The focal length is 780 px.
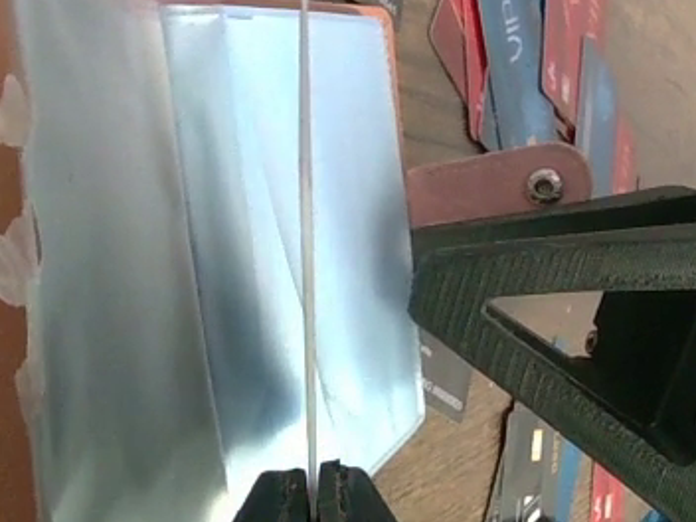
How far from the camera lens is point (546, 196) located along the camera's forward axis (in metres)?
0.188

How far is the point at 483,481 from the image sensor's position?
0.820ft

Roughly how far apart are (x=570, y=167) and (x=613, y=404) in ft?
0.186

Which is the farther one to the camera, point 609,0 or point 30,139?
point 609,0

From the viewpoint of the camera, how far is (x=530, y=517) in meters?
0.278

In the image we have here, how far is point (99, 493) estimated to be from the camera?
0.337ft

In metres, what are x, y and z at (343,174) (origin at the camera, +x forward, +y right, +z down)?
(0.159, -0.001, -0.018)

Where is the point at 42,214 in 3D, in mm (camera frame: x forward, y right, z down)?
(93, -38, -6)

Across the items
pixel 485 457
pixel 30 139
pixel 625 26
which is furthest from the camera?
pixel 625 26

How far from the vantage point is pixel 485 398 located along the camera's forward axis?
0.823ft

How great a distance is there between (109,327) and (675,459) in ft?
0.373

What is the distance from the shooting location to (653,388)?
0.174 meters

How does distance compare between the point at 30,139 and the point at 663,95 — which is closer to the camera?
the point at 30,139

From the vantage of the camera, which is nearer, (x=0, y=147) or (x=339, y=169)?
(x=0, y=147)

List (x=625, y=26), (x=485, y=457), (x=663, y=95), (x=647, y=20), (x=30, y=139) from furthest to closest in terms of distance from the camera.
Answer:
1. (x=663, y=95)
2. (x=647, y=20)
3. (x=625, y=26)
4. (x=485, y=457)
5. (x=30, y=139)

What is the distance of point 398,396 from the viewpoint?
0.175 m

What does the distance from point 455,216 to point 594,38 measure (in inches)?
7.49

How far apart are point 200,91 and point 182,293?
3.4 centimetres

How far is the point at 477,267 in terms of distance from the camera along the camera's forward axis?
15.9 centimetres

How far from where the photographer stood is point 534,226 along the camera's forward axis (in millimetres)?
182

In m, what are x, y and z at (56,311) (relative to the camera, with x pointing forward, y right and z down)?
(0.095, -0.037, 0.006)

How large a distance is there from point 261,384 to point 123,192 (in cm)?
4.6
